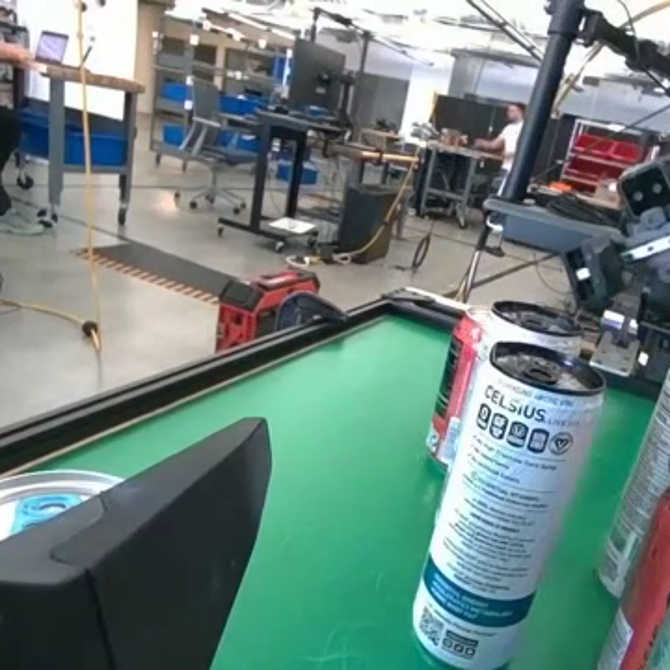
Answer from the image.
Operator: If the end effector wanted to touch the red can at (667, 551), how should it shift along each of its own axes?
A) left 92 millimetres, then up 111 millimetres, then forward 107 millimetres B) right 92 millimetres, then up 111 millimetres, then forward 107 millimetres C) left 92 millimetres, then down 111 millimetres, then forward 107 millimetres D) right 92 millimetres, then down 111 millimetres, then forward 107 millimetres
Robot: D
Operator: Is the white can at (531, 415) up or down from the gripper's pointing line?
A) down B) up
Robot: A
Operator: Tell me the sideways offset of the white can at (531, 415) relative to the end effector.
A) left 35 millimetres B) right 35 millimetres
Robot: B
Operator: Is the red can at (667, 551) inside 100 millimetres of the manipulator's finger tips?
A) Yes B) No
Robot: B
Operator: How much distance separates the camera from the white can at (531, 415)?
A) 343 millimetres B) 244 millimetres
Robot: B
